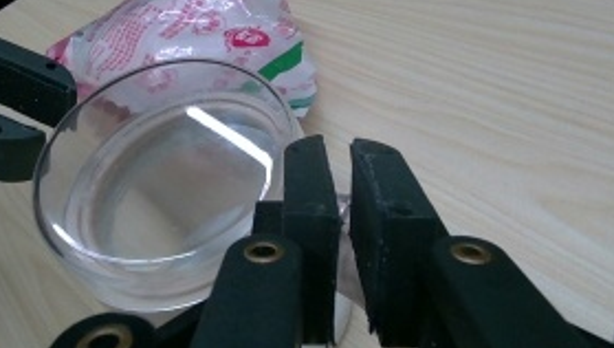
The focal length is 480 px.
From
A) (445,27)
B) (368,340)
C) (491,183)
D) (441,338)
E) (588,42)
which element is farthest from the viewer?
(445,27)

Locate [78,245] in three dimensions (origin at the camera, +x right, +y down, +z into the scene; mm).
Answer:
(-60, 19, 125)

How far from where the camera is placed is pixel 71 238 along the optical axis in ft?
0.414

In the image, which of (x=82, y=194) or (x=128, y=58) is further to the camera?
(x=128, y=58)

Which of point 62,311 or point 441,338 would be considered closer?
point 441,338

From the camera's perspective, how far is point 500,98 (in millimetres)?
260

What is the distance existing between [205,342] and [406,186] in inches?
1.80

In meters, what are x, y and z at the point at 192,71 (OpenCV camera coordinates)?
(-0.039, -0.035, 0.160)

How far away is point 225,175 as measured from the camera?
150 millimetres

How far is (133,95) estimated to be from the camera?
161mm

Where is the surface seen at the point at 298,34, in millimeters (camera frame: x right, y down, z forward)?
(-5, -78, 262)

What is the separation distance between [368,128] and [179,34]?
12.3cm

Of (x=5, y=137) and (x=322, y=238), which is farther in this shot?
(x=5, y=137)

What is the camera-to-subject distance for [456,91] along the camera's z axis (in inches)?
10.60

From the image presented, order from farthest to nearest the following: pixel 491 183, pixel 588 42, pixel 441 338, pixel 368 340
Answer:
pixel 588 42
pixel 491 183
pixel 368 340
pixel 441 338

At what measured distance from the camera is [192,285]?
120 mm

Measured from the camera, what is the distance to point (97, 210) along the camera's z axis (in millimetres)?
139

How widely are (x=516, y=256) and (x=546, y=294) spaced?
1.9 centimetres

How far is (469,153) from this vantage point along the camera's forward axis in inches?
9.57

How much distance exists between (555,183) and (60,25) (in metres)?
0.403

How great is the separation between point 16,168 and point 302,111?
0.158 meters

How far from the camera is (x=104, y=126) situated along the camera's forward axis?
0.514 ft
